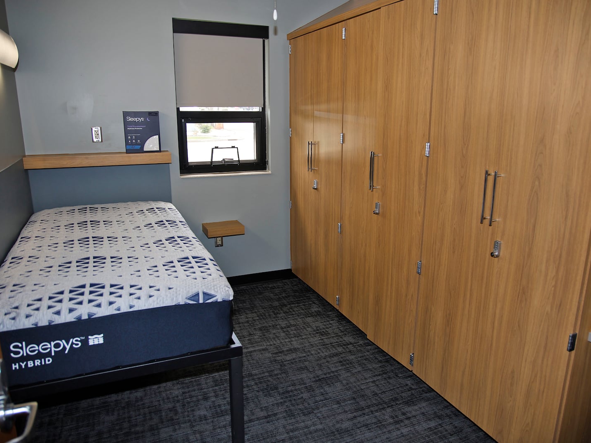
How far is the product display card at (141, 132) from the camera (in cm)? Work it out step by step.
Edge pixels: (140, 111), (140, 152)
Actual size ~ 33.7 cm
Size in pixels = 152 - 111 = 41 px
Focal length ~ 440 px
Distance = focal length * actual size / size in pixels = 440 * 33.7 / 41 = 361.7 cm
